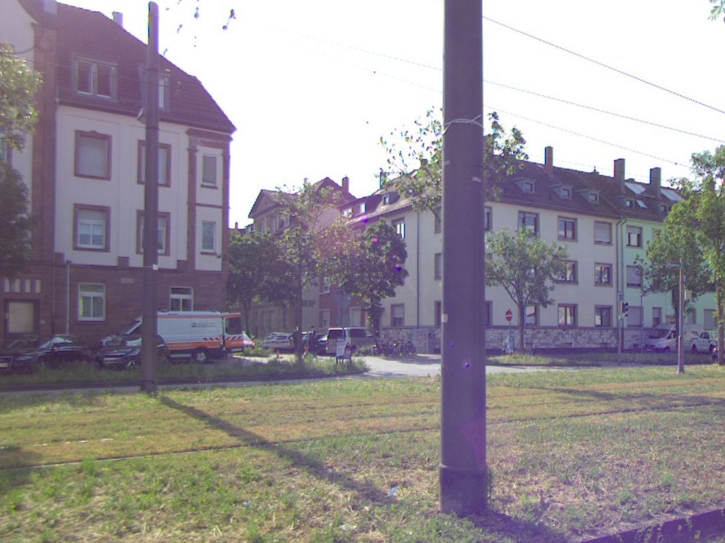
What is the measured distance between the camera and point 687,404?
10.6m

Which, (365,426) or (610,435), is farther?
(365,426)

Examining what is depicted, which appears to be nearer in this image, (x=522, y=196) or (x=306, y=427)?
(x=306, y=427)

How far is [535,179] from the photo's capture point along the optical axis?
50939 millimetres

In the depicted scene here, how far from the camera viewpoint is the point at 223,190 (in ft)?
122

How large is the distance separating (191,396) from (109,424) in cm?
399

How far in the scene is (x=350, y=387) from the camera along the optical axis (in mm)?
14659

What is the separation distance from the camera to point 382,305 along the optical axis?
52067 millimetres

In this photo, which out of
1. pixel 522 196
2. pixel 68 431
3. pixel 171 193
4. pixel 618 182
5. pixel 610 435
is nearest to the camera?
pixel 610 435

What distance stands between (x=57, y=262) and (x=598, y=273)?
36.7 m

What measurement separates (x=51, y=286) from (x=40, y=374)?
13.2 metres

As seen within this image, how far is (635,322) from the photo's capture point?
5162 cm

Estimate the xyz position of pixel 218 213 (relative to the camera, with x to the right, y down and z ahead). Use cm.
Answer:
(-754, -296, 3697)

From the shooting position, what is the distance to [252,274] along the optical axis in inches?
2655

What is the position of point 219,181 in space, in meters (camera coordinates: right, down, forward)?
(-7.53, -4.59, 37.13)

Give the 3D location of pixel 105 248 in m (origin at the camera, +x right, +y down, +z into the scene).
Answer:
(-12.42, -1.04, 34.35)

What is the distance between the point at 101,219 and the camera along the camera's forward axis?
34467mm

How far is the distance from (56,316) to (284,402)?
2509 centimetres

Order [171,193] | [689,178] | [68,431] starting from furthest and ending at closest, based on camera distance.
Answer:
[171,193], [689,178], [68,431]

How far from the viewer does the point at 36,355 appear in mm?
22808

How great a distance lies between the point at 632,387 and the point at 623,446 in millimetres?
7729

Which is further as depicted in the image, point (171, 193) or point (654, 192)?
point (654, 192)

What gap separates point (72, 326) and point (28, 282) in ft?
8.61
